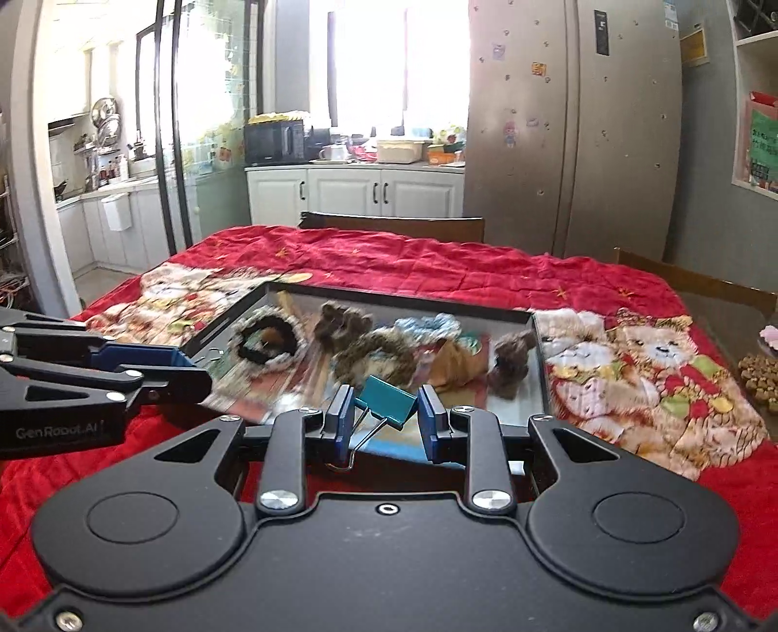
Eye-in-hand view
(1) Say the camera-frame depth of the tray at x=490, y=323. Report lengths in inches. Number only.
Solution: 15.0
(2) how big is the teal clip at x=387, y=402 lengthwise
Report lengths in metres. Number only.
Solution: 0.021
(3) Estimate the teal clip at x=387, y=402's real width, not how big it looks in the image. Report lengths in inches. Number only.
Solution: 0.5
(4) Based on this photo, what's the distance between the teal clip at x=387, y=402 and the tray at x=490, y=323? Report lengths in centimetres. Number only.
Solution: 27.4
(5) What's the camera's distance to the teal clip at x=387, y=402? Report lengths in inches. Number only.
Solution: 5.2
